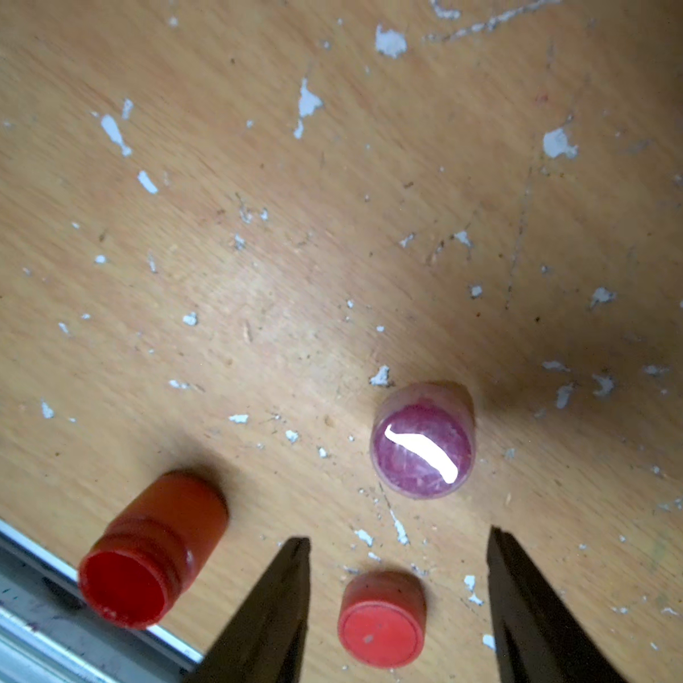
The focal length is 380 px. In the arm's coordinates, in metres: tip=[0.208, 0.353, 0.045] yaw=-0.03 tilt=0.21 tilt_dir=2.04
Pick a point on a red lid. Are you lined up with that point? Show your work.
Red lid: at (383, 621)
Going straight down, the gripper lands at: (399, 490)
Gap right in the picture ~ -0.005 m
Gap up in the picture ~ -0.058 m
Picture right, in the arm's axes = (cos(yaw), sin(yaw)) = (cos(-0.03), sin(-0.03)) = (1.000, -0.030)
Picture up, in the arm's axes = (-sin(yaw), cos(yaw)) = (0.030, 1.000)
Move = gap right * picture right + gap up * picture up = -0.005 * (1.000, -0.030) + (-0.058) * (0.030, 1.000) = (-0.007, -0.058) m
Goal = tip + move = (0.208, 0.353) + (-0.007, -0.058) = (0.201, 0.295) m
Length of the move = sqrt((-0.007)**2 + (-0.058)**2) = 0.058 m
Lined up (within 0.02 m)? 0.058 >= 0.02, so no
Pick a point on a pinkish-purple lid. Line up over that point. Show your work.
Pinkish-purple lid: at (423, 440)
Going straight down, the gripper lands at: (399, 490)
Gap right in the picture ~ 0.008 m
Gap up in the picture ~ 0.016 m
Picture right, in the arm's axes = (cos(yaw), sin(yaw)) = (cos(-0.03), sin(-0.03)) = (1.000, -0.030)
Picture up, in the arm's axes = (-sin(yaw), cos(yaw)) = (0.030, 1.000)
Move = gap right * picture right + gap up * picture up = 0.008 * (1.000, -0.030) + 0.016 * (0.030, 1.000) = (0.008, 0.016) m
Goal = tip + move = (0.208, 0.353) + (0.008, 0.016) = (0.216, 0.369) m
Length of the move = sqrt(0.008**2 + 0.016**2) = 0.018 m
Already lined up (within 0.02 m)? 0.018 < 0.02, so yes
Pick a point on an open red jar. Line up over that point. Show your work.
Open red jar: at (155, 562)
Going straight down, the gripper lands at: (399, 490)
Gap right in the picture ~ -0.073 m
Gap up in the picture ~ -0.020 m
Picture right, in the arm's axes = (cos(yaw), sin(yaw)) = (cos(-0.03), sin(-0.03)) = (1.000, -0.030)
Picture up, in the arm's axes = (-sin(yaw), cos(yaw)) = (0.030, 1.000)
Move = gap right * picture right + gap up * picture up = -0.073 * (1.000, -0.030) + (-0.020) * (0.030, 1.000) = (-0.074, -0.018) m
Goal = tip + move = (0.208, 0.353) + (-0.074, -0.018) = (0.134, 0.335) m
Length of the move = sqrt((-0.074)**2 + (-0.018)**2) = 0.076 m
Already lined up (within 0.02 m)? 0.076 >= 0.02, so no
